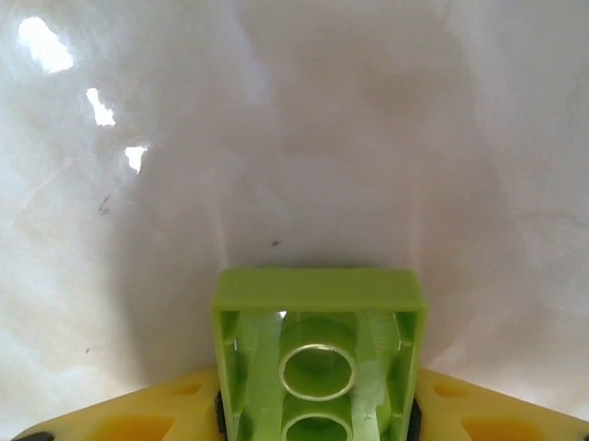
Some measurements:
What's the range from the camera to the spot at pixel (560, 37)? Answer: 0.064 m.
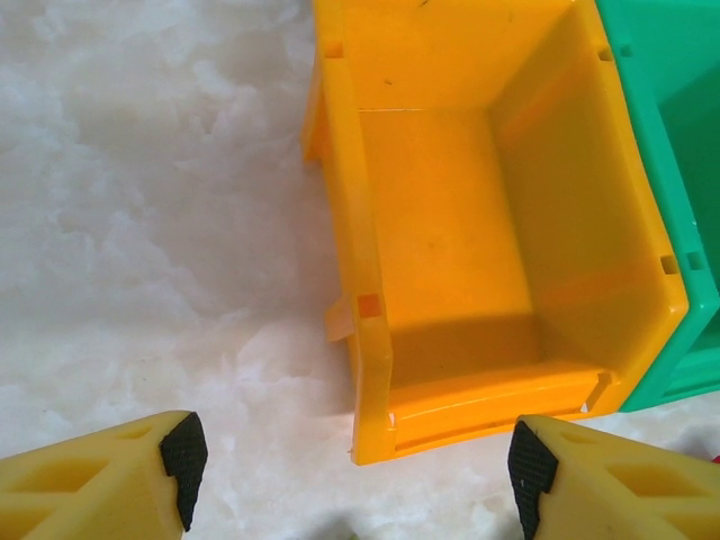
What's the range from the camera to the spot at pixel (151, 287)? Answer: 0.198 m.
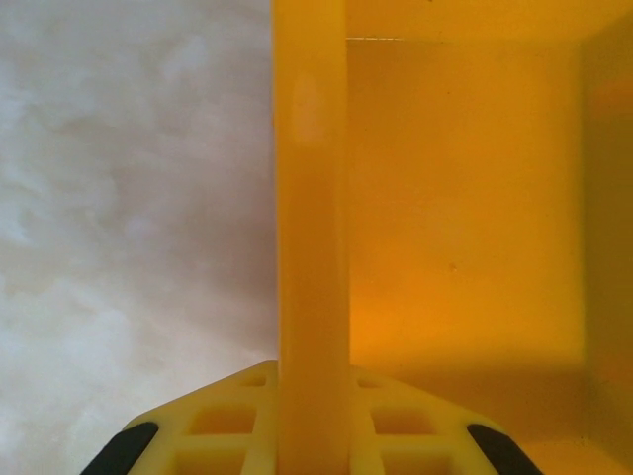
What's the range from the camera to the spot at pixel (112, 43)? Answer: 0.124 m.
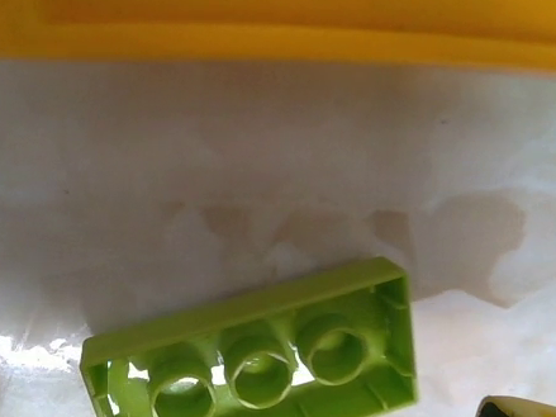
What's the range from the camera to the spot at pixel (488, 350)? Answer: 0.129 m.
